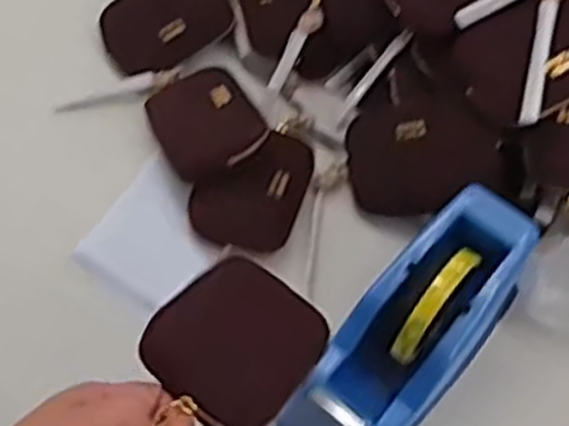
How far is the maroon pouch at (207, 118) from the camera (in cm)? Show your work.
Opposite edges: (160, 151), (249, 96)
Real span ≈ 8.6 cm
Span in pixels = √((249 - 160)² + (151 - 96)²) = 105 px
Focal length ≈ 830 px
Distance = focal length · real span / span in pixels = 830 · 8.6 / 105 = 68.0 cm
